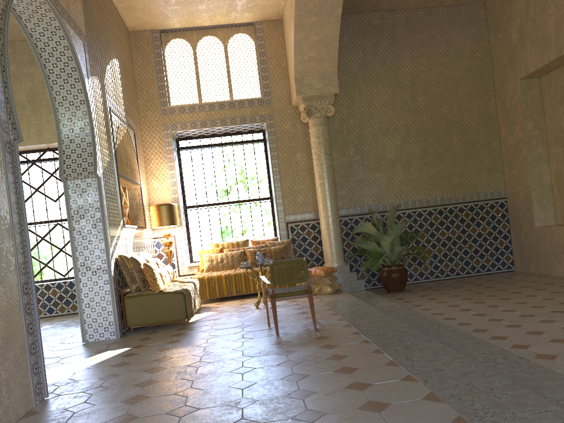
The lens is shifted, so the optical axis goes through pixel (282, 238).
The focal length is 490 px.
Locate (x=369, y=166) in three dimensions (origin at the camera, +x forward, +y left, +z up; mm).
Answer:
(14781, -2663, 2203)

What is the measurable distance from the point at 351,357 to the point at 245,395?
1614 millimetres

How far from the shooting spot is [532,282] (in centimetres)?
1255

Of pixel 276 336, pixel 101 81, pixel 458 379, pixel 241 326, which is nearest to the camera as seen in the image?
pixel 458 379

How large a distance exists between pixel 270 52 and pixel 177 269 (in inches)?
276

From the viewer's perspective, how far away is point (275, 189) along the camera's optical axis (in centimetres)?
1456

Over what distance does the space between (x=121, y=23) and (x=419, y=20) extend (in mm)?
8734

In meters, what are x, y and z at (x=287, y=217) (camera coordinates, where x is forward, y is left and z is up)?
(14.59, -0.17, 0.64)

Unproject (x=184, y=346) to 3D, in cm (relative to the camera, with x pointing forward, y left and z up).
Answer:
(793, 158, -176)

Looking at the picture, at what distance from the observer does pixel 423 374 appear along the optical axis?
16.9 feet

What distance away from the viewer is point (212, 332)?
890 centimetres

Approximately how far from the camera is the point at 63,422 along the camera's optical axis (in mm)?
4965

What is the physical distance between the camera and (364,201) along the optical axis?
1477cm

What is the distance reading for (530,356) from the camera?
6.53m

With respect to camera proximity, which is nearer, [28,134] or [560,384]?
[560,384]

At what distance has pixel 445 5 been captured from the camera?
14.9 m

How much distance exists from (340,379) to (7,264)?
12.6ft

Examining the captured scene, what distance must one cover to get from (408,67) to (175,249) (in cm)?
892

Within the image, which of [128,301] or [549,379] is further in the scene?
[128,301]

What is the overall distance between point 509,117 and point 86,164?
11.9 metres

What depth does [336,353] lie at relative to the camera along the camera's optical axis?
20.9 feet

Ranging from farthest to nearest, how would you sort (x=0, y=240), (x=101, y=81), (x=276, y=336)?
(x=101, y=81), (x=276, y=336), (x=0, y=240)

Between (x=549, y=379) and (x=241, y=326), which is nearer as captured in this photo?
(x=549, y=379)
